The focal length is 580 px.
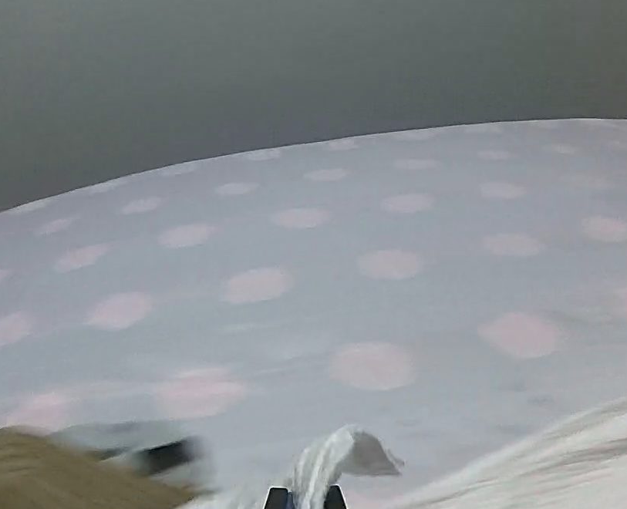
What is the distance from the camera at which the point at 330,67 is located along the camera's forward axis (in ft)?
6.05

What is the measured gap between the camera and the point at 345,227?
740 mm

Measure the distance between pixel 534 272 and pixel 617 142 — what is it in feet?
2.09

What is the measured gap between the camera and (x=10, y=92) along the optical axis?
5.562ft

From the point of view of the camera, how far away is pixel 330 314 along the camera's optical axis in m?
0.56

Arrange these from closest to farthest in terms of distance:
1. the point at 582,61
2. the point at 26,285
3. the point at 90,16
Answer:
1. the point at 26,285
2. the point at 90,16
3. the point at 582,61

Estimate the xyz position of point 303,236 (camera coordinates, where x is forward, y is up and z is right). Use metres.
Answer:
(0.733, 0.024, -0.013)

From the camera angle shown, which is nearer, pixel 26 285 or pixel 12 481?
pixel 12 481

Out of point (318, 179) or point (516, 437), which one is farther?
point (318, 179)

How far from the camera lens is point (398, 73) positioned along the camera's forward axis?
6.178 feet

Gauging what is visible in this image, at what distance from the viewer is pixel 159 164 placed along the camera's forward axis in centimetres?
188.3

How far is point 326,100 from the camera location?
74.06 inches

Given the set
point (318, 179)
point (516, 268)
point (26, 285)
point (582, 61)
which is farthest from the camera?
point (582, 61)

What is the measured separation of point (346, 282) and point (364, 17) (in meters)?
1.45

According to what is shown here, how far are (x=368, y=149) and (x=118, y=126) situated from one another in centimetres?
108.0

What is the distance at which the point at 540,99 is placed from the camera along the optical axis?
6.516ft

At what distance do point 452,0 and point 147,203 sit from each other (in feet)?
4.62

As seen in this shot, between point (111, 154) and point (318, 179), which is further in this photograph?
point (111, 154)

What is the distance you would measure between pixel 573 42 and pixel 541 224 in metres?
1.59

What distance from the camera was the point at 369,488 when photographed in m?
0.36

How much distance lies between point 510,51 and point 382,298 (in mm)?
1673

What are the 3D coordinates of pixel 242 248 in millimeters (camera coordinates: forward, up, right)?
(713, 8, -89)

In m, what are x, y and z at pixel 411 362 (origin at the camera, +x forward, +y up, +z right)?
(0.482, -0.092, 0.085)
